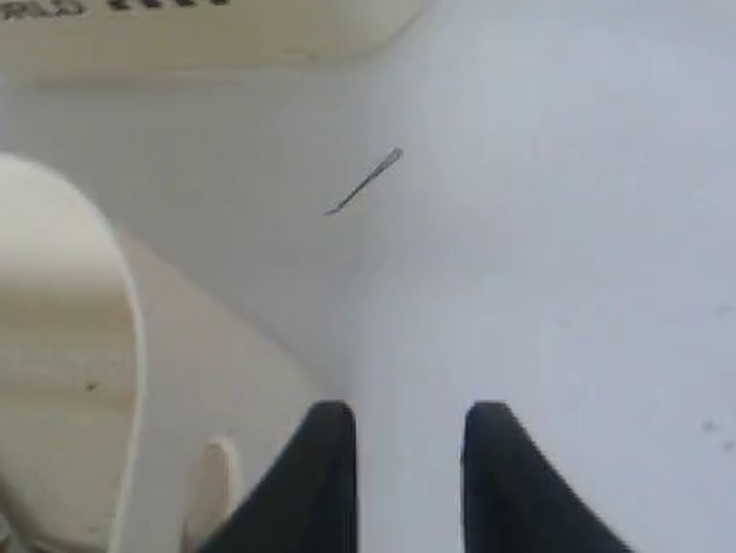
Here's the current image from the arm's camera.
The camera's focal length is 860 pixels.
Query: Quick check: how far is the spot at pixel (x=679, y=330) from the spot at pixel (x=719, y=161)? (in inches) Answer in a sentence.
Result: Going straight from the spot at pixel (x=679, y=330) to the spot at pixel (x=719, y=161) covers 2.4 inches.
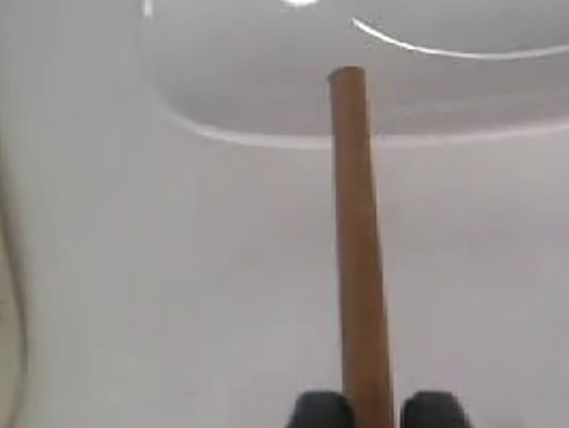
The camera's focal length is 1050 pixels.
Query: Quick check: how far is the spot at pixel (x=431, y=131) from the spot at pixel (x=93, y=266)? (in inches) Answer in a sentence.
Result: Going straight from the spot at pixel (x=431, y=131) to the spot at pixel (x=93, y=266) covers 4.6 inches.
